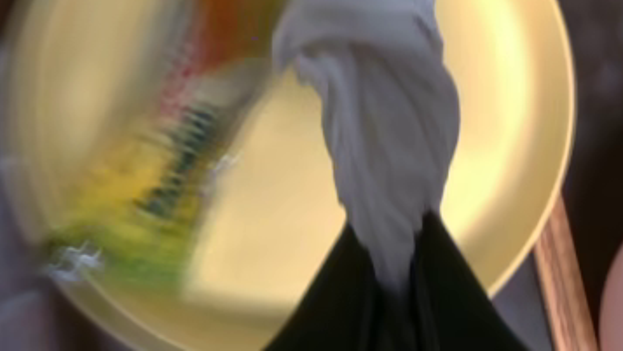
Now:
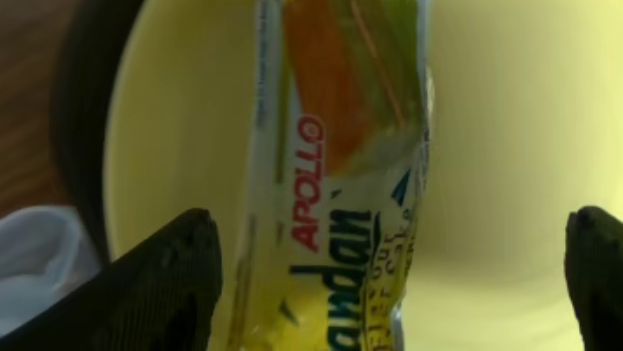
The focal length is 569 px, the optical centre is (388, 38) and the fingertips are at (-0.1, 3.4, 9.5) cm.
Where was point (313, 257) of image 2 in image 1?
[164, 129]
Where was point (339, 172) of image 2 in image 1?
[204, 74]
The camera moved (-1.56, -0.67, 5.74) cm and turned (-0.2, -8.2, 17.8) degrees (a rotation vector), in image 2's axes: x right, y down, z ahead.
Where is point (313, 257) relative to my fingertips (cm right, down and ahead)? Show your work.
Same point in image 1: (164, 129)
Lens distortion: small
Corrected for the turn = (164, 129) rotated by (0.2, 8.2, -17.8) degrees = (288, 173)
Disparity in y = 173 - 257 = -84 px
Pixels from centre = 173 - 38 = 135 px
Depth = (focal length * move down - pixels from centre * move ahead) / disparity = (569 * (-0.67) - 135 * 5.74) / (-84) = (-381.23 - 774.9) / (-84) = -1156.13 / (-84) = 13.8 cm
Right of the camera = (x - centre x) * depth / focal length = (313 - 388) * 13.8 / 569 = -1.8 cm
Down from the camera = (y - centre y) * depth / focal length = (257 - 38) * 13.8 / 569 = 5.3 cm
Offset = (right, down, depth) - fingertips = (-1.8, 5.3, 13.8) - (-0.1, 3.4, 9.5) = (-1.7, 1.9, 4.3) cm
Between the fingers? no
